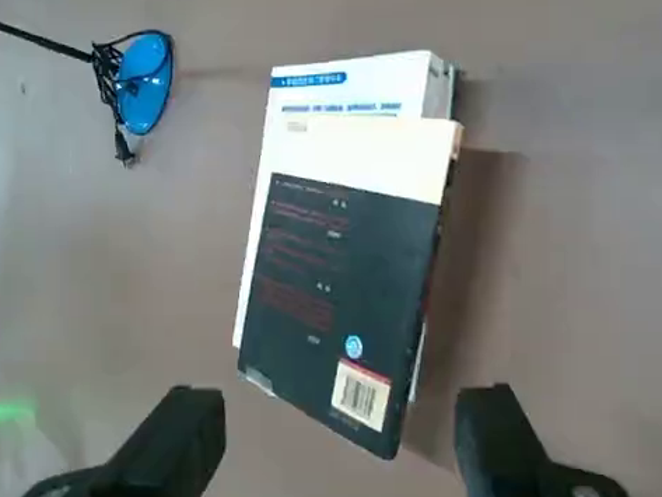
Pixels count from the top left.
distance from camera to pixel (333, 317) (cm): 36.4
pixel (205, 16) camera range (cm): 65.8
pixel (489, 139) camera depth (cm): 35.4
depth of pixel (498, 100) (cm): 35.0
